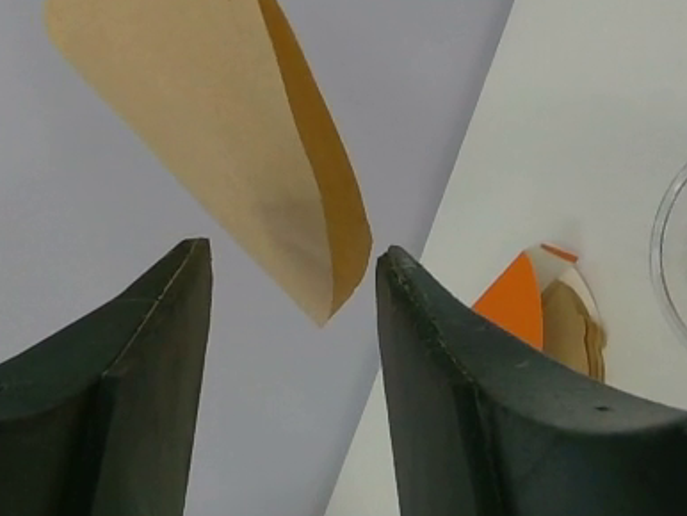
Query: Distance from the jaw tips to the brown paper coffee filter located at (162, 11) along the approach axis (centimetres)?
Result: 3.0 cm.
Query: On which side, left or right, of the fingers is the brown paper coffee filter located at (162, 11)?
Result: Left.
